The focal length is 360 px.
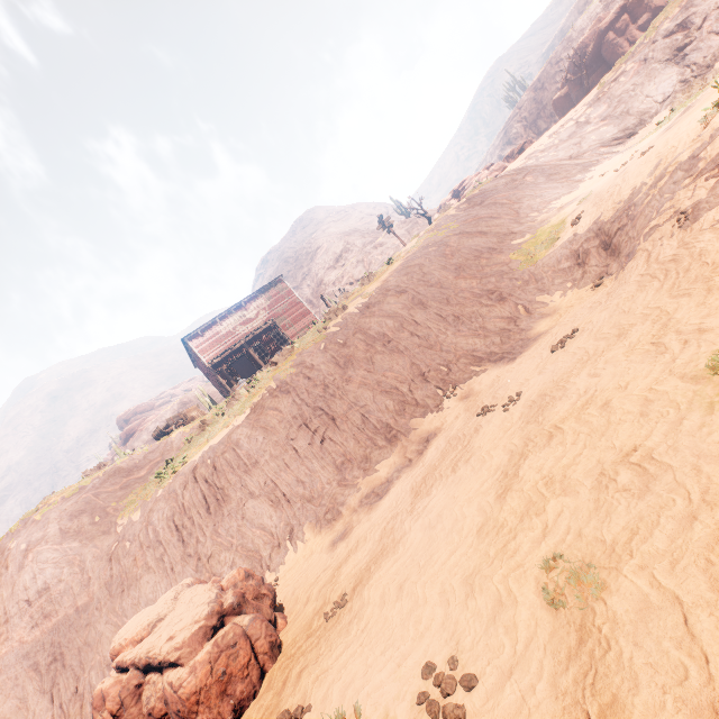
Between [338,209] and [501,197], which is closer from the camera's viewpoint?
[501,197]

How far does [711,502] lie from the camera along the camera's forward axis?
115 inches

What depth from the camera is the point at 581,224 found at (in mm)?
12156

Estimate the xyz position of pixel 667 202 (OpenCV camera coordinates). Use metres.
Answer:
(6.96, -3.54, 8.11)

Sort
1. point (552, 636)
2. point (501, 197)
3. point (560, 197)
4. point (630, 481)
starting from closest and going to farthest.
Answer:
1. point (552, 636)
2. point (630, 481)
3. point (560, 197)
4. point (501, 197)

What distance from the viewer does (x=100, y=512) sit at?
15.6 m

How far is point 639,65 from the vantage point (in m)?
24.3

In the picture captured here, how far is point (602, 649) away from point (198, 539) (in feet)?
39.9

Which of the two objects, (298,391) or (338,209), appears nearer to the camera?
(298,391)

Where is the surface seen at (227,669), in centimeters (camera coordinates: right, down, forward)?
(-208, 487, 565)

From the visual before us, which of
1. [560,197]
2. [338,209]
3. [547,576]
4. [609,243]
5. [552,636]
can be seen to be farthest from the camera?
[338,209]

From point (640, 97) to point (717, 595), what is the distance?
3253cm

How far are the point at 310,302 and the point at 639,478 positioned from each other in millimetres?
58630

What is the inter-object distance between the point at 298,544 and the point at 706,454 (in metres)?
9.82

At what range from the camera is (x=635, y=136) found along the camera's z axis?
22.6m

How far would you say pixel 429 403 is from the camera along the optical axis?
39.0 feet

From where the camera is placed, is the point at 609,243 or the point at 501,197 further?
the point at 501,197

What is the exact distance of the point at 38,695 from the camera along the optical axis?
1103 cm

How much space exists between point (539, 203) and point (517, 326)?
8.65 m

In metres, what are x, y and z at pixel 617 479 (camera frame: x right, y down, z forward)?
(2.76, 1.28, 3.84)

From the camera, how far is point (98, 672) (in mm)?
10758

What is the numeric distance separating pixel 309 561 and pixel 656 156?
14.0 metres

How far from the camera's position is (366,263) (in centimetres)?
4734
